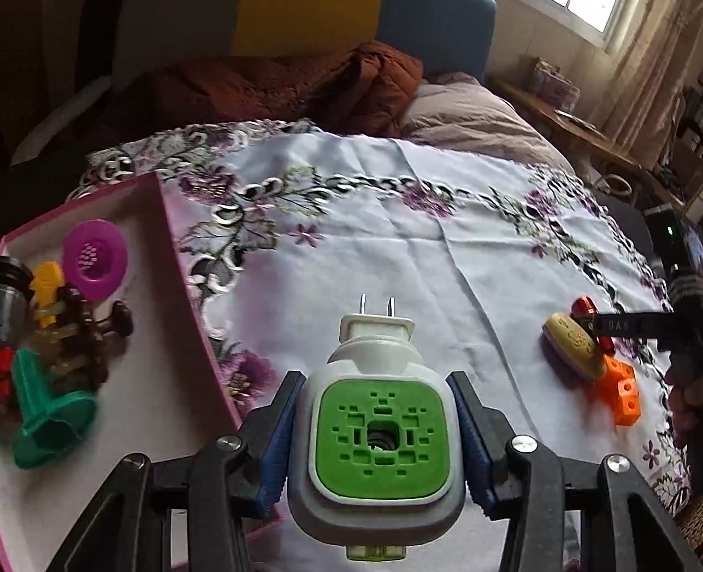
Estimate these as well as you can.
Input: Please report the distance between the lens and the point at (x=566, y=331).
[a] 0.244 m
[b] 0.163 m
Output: [a] 0.244 m
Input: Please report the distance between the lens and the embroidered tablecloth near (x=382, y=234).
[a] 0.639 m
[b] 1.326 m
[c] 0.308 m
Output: [c] 0.308 m
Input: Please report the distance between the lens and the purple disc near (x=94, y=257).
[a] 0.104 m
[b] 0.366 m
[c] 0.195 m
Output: [c] 0.195 m
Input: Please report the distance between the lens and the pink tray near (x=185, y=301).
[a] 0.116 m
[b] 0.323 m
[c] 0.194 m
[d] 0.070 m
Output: [c] 0.194 m
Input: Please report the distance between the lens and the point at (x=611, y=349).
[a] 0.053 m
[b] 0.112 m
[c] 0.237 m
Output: [c] 0.237 m
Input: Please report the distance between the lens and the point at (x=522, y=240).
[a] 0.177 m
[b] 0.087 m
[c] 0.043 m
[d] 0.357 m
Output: [d] 0.357 m
